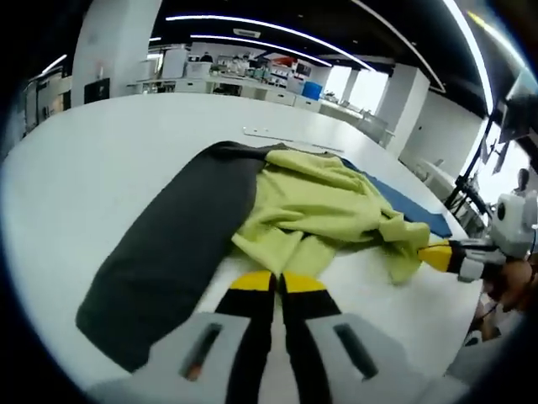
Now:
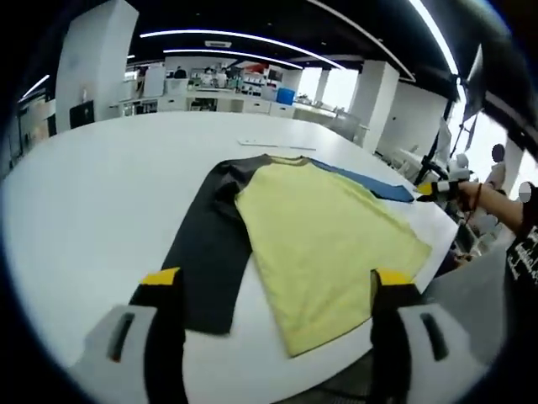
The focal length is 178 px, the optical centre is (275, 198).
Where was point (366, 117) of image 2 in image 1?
[393, 123]
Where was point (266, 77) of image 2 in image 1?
[294, 70]
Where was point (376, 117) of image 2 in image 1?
[403, 124]
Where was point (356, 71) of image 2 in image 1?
[386, 75]
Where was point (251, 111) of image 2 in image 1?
[274, 101]
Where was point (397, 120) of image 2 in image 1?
[422, 130]
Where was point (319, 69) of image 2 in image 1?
[349, 68]
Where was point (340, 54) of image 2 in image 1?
[372, 55]
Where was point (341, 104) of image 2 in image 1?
[368, 107]
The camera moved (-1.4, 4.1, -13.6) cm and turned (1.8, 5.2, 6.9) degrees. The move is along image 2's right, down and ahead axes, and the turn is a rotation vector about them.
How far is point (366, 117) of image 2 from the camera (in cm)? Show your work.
In image 1: (393, 123)
Lens distortion: too large to triangulate
Depth by eye ≈ 359.0 cm
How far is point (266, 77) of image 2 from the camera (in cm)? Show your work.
In image 1: (294, 70)
Lens distortion: too large to triangulate
Depth by eye ≈ 508.6 cm
